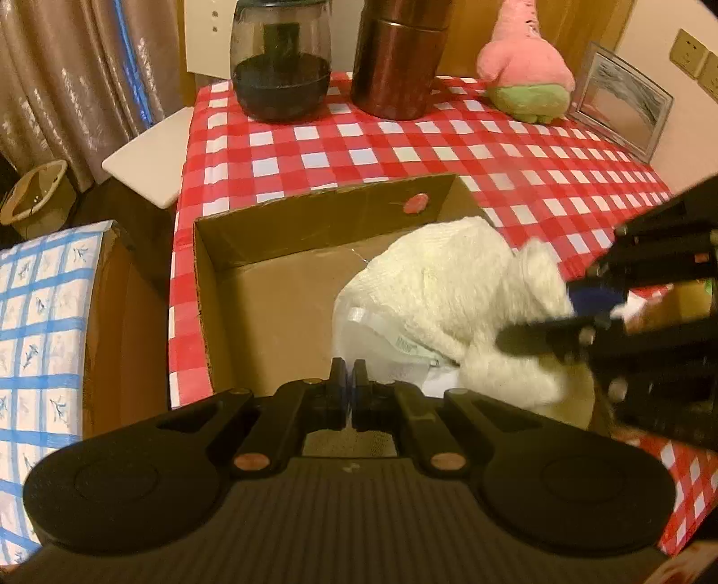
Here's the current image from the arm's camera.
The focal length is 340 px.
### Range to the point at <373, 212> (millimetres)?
262

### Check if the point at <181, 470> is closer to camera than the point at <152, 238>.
Yes

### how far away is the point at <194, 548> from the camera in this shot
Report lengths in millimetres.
35

